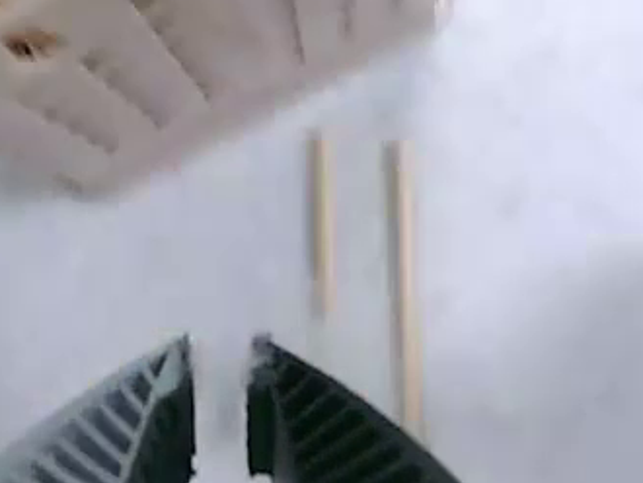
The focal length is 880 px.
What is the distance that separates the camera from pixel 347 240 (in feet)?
0.996

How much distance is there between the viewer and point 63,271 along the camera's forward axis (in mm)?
307

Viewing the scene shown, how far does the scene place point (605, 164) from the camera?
0.312m

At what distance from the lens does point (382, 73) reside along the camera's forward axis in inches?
12.59

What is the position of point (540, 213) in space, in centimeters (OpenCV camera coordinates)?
(7.5, -1.0, 31.0)

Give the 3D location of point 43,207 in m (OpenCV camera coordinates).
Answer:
(-0.100, -0.012, 0.311)

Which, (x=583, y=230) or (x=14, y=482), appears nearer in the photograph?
(x=14, y=482)

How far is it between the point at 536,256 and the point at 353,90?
8.6 cm

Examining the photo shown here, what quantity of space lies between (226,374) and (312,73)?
0.107 metres

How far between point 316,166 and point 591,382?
0.116m

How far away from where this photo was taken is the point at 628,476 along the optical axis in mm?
295

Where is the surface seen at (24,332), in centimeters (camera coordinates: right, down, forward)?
(-10.5, 3.2, 30.5)

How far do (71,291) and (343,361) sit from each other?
0.099 m

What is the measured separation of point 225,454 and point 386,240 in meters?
0.091

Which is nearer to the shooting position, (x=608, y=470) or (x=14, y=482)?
(x=14, y=482)

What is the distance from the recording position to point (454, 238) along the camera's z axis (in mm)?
309

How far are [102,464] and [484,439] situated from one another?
0.704 feet

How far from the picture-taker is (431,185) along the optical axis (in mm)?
312

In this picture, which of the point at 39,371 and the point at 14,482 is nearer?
the point at 14,482

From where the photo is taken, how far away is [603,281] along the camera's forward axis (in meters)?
0.306

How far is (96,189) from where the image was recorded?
0.302m
